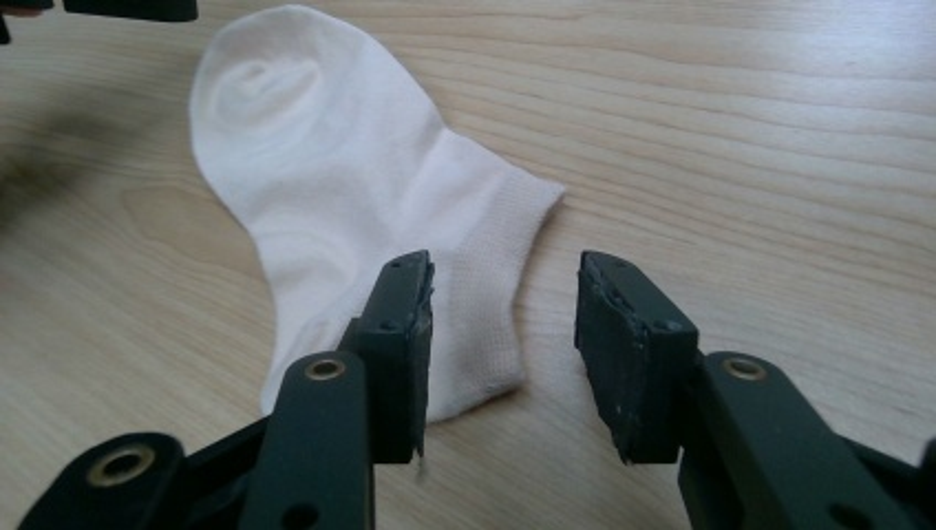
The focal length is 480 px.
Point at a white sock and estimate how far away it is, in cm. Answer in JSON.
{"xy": [352, 184], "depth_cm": 15.0}
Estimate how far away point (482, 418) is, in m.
0.116
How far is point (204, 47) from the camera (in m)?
0.239
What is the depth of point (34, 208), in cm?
20.6
